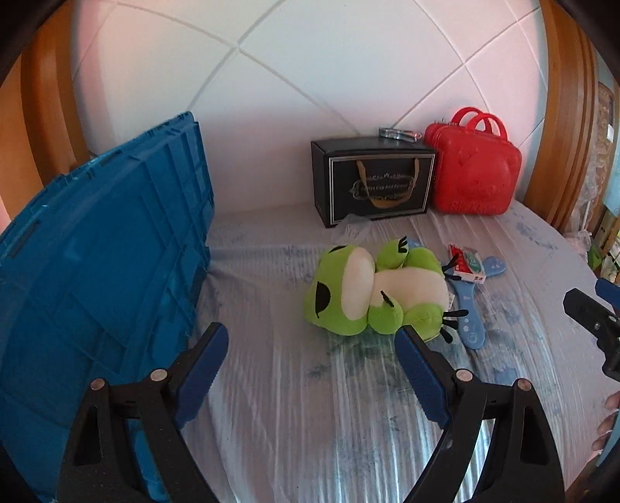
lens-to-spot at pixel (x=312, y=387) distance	28.0 cm
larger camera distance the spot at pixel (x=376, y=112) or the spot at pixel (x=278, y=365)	the spot at pixel (x=376, y=112)
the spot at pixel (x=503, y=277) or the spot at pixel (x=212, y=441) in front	the spot at pixel (x=212, y=441)
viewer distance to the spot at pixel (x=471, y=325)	30.9 cm
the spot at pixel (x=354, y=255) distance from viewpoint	31.0 cm
